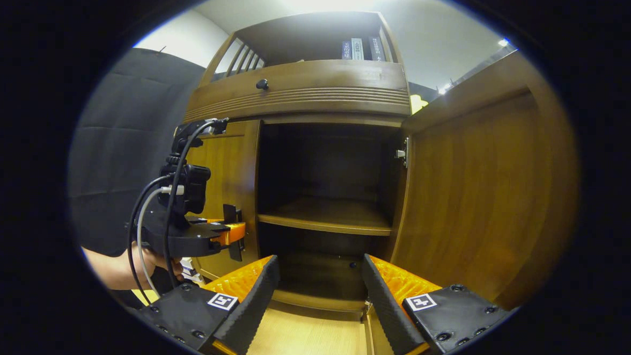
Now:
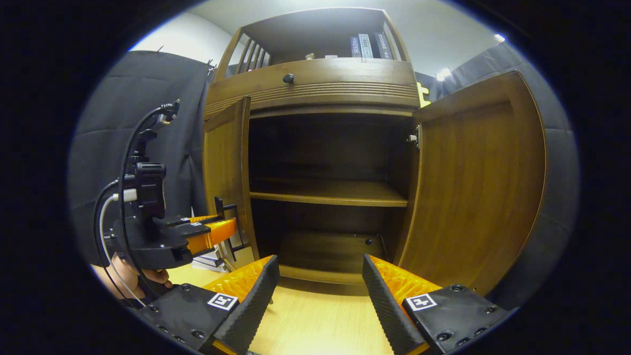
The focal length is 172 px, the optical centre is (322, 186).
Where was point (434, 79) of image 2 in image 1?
[435, 92]
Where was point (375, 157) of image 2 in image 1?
[366, 174]
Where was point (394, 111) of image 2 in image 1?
[382, 122]
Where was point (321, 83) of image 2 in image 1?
[301, 88]
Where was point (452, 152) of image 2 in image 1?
[446, 172]
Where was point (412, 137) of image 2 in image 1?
[400, 152]
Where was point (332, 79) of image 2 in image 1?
[313, 84]
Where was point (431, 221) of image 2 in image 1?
[412, 256]
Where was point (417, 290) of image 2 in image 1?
on the gripper
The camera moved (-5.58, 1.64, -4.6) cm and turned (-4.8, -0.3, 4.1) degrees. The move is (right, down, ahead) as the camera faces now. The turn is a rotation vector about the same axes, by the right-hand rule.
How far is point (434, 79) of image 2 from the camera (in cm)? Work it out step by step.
Match in image 1: (435, 92)
Lens distortion: too large to triangulate
Depth ≈ 87.2 cm
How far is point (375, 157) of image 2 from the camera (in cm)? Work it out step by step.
Match in image 1: (366, 174)
Lens distortion: small
Corrected for the turn = (366, 174) rotated by (4.8, 0.3, -4.1) degrees = (366, 156)
Disparity in x = 366 - 375 = -9 px, too small to triangulate
Depth ≈ 69.5 cm
